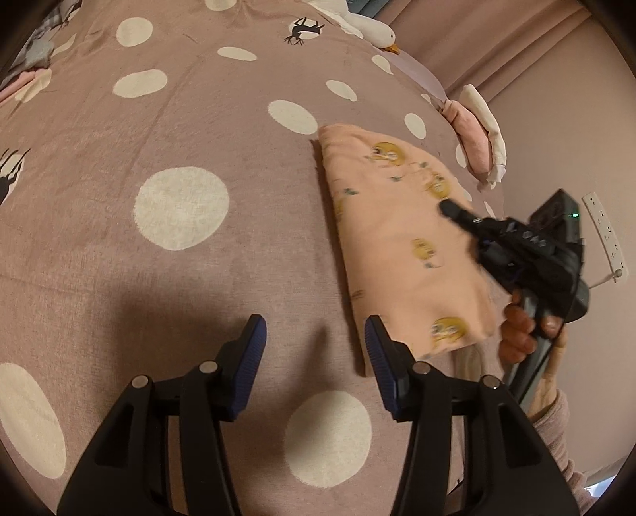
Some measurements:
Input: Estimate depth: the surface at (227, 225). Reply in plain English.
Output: Roughly 149 mm from the viewpoint.
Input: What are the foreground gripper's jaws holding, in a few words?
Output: Nothing, they're empty
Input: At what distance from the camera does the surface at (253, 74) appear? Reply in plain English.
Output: About 261 mm from the camera.
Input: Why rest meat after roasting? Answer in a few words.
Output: To keep it juicy
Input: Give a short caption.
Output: Folded peach cloth on a bed
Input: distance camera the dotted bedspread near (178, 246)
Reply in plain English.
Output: 128 mm or so.
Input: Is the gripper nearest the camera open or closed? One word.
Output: Open
